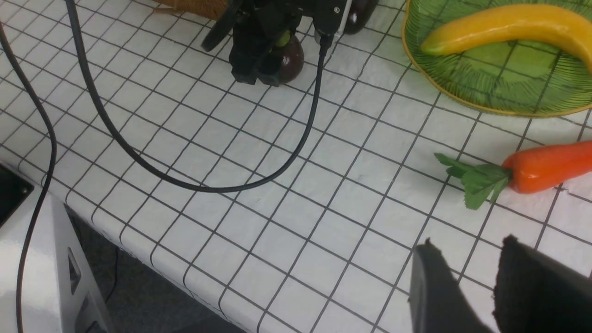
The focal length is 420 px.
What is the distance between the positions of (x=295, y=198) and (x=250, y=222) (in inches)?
2.13

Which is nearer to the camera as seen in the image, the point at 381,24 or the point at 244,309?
the point at 244,309

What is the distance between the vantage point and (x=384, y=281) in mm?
397

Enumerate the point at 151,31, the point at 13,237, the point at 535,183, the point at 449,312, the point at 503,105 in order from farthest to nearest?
the point at 151,31 → the point at 13,237 → the point at 503,105 → the point at 535,183 → the point at 449,312

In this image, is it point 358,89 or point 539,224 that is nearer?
point 539,224

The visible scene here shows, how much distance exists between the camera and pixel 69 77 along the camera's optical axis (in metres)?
0.596

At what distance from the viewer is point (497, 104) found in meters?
0.453

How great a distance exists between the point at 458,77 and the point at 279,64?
0.669 ft

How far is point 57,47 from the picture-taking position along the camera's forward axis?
629 mm

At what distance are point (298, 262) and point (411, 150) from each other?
16.9 cm

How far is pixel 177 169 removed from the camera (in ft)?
1.623

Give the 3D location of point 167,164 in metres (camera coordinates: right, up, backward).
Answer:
(-0.164, 0.011, -0.500)

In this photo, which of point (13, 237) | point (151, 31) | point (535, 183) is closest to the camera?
point (535, 183)

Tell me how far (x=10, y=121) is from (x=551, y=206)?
0.671 metres

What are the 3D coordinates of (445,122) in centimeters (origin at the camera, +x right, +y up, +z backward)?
(15.2, 5.6, -45.7)

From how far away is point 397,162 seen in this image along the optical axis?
448 millimetres

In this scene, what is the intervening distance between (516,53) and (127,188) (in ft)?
1.559

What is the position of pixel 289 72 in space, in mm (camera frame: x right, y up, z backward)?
(-18, 118, -486)

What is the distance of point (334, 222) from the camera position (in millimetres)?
431

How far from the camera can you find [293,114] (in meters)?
0.499

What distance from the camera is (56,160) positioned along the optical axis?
533 mm

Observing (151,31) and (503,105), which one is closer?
(503,105)

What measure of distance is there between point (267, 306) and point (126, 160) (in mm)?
255
